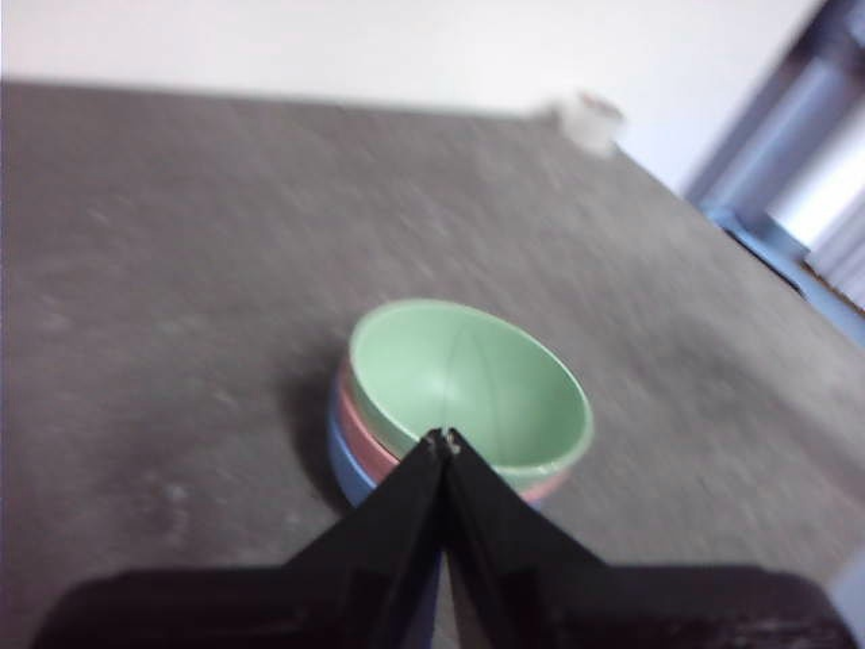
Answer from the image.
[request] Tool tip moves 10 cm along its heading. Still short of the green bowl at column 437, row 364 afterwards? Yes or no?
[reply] yes
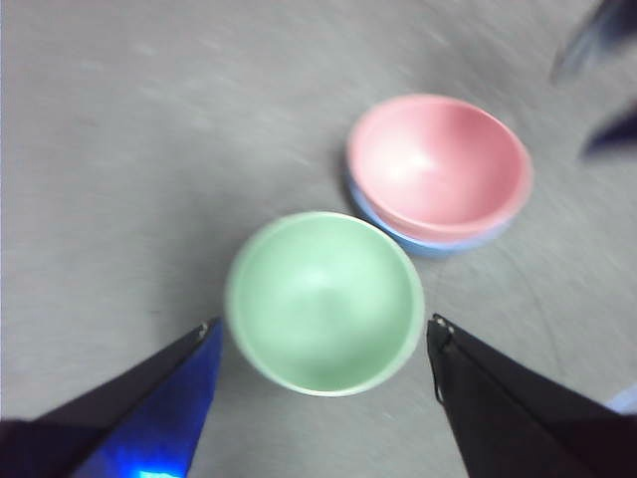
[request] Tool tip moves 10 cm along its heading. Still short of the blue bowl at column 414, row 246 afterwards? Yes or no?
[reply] yes
